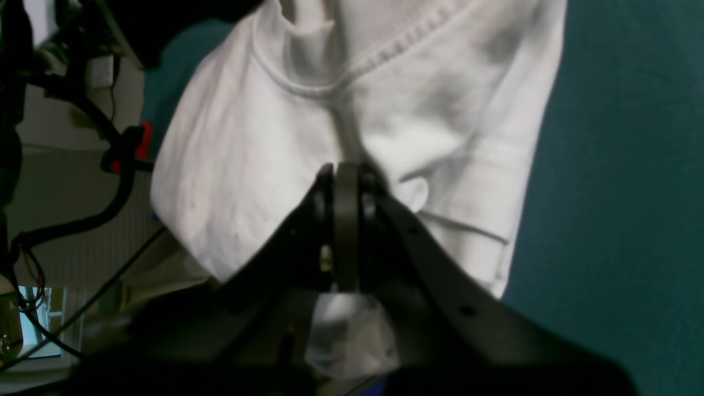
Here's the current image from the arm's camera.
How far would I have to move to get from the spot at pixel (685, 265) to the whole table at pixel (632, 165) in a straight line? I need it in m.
About 0.036 meters.
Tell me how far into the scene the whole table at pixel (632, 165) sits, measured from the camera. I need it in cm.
Depth: 10.6 centimeters.
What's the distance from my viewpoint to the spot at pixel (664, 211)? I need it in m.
The camera is 0.100 meters from the spot at pixel (664, 211).
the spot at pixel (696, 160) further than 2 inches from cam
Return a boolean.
True
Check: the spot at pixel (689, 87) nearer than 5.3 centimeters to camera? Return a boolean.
False
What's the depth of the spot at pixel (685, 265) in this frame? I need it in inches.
3.8 inches from the camera.
